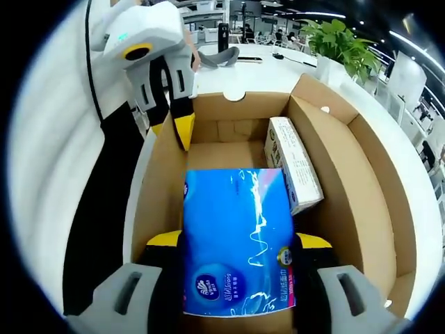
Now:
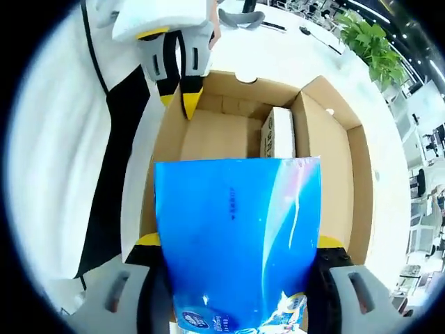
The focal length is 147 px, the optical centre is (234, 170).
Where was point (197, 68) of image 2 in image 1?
[184, 89]
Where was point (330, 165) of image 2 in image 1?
[347, 156]
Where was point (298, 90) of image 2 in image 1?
[288, 95]
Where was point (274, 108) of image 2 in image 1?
[271, 119]
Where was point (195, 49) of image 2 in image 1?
[179, 71]
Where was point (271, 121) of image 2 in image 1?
[272, 132]
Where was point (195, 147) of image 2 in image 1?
hidden
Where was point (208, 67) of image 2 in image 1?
[194, 88]
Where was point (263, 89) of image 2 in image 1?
[255, 103]
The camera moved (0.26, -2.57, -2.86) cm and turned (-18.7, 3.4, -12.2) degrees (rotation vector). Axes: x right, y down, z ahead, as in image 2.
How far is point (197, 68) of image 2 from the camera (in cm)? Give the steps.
In image 1: (184, 89)
Lens distortion: too large to triangulate
Depth ≈ 12.6 cm
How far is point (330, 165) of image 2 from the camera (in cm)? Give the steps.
In image 1: (347, 156)
Lens distortion: too large to triangulate
Depth ≈ 15.9 cm
